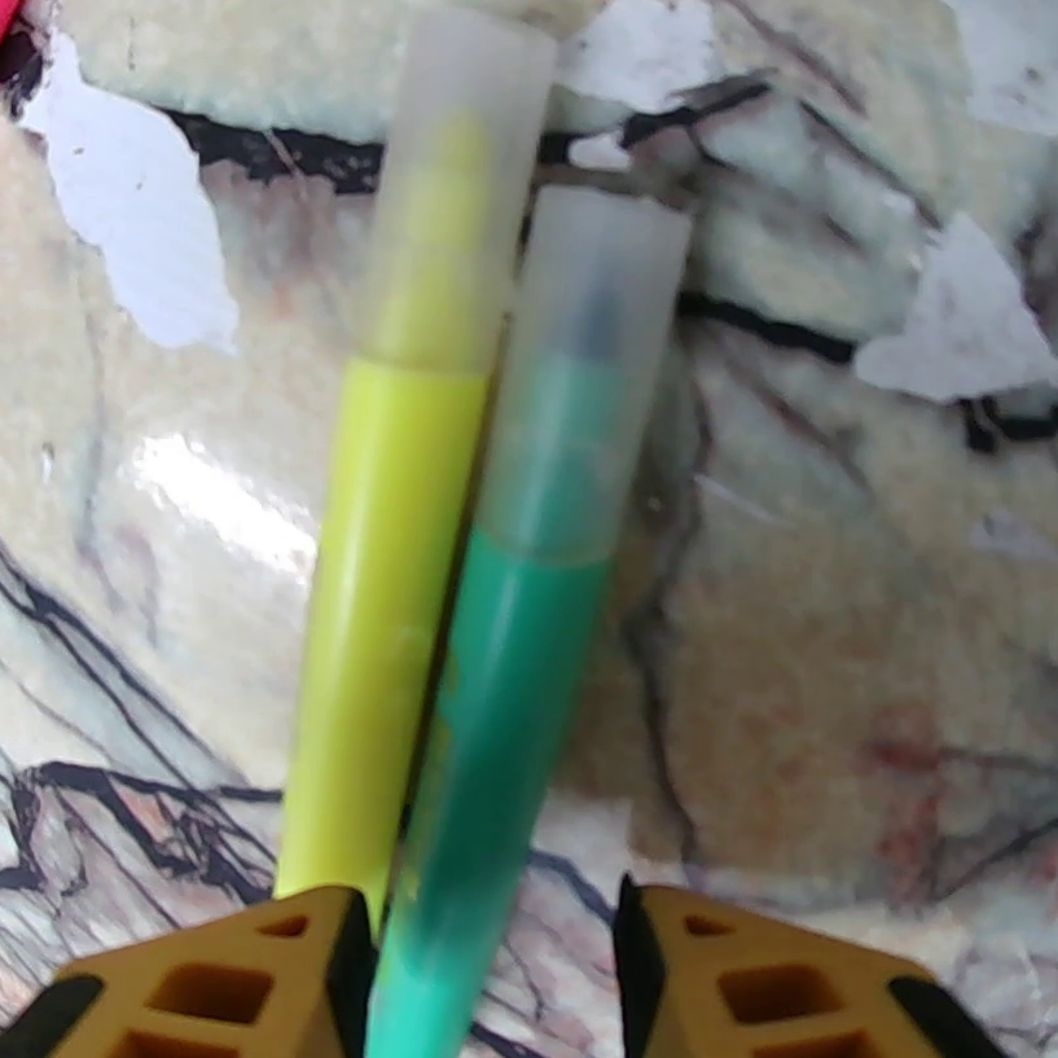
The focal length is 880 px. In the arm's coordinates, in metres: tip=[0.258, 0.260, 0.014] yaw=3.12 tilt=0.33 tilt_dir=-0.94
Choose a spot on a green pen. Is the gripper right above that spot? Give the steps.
Green pen: at (518, 636)
Where the gripper would land: (524, 845)
Gap right in the image ≈ -0.002 m
Gap up in the image ≈ 0.027 m
Image right, in the arm's axes = (cos(yaw), sin(yaw)) = (cos(3.12), sin(3.12)) = (-1.000, 0.022)
Image up, in the arm's axes = (-sin(yaw), cos(yaw)) = (-0.022, -1.000)
Move = gap right · image right + gap up · image up = -0.002 · (-1.000, 0.022) + 0.027 · (-0.022, -1.000) = (0.001, -0.027) m
Goal = tip + move = (0.258, 0.260) + (0.001, -0.027) = (0.259, 0.233) m
Distance to move = √(0.001² + (-0.027)²) = 0.027 m
Lined up (within 0.02 m)? 0.027 ≥ 0.02, so no
